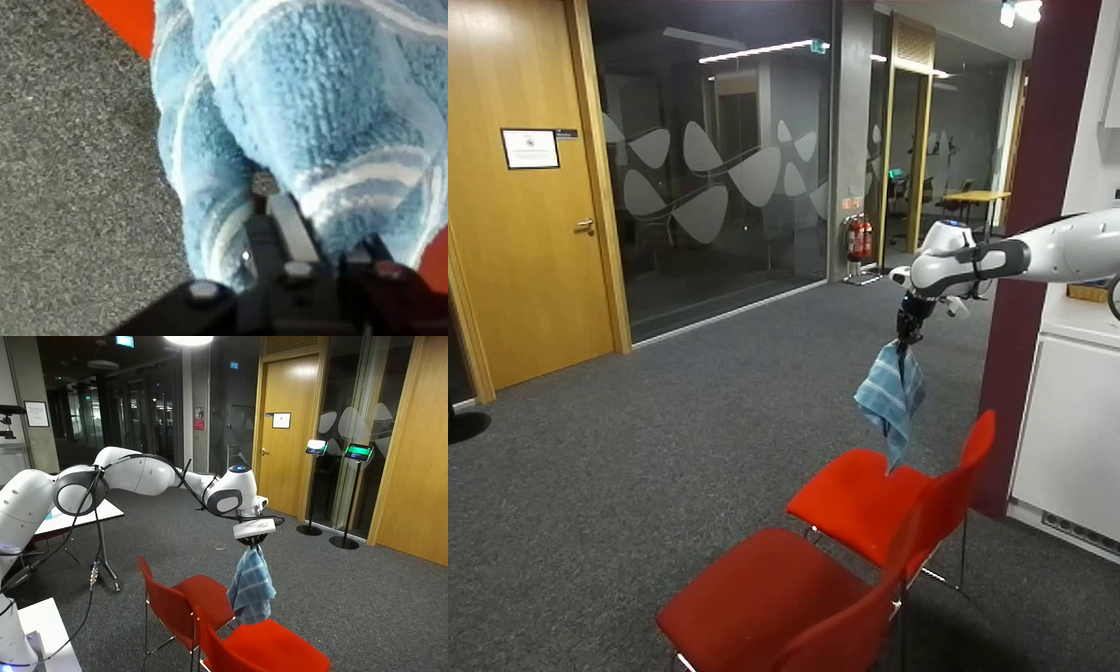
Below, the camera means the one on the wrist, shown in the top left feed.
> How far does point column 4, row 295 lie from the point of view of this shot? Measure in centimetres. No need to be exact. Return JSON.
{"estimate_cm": 167}
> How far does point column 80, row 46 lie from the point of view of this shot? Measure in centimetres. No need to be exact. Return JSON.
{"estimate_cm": 126}
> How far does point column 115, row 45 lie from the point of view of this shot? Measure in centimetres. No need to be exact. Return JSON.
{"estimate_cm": 124}
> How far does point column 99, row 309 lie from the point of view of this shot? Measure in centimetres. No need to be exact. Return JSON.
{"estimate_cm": 163}
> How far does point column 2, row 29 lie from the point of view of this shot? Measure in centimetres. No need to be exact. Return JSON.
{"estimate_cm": 127}
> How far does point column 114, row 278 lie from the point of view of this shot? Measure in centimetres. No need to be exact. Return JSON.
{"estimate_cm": 156}
